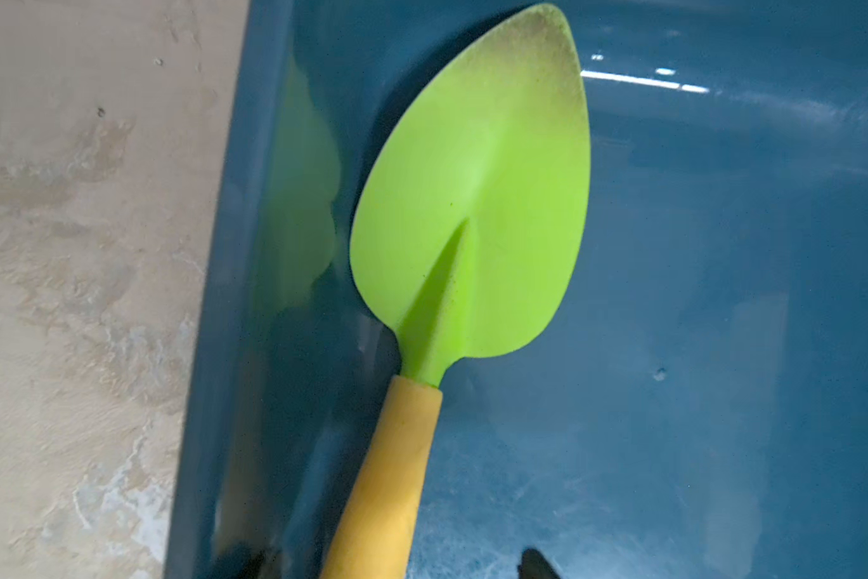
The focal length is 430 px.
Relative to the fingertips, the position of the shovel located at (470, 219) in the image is higher.
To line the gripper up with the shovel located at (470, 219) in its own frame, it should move 1.9 centimetres to the right and 4.9 centimetres up.
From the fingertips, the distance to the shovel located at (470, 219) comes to 8.1 centimetres.
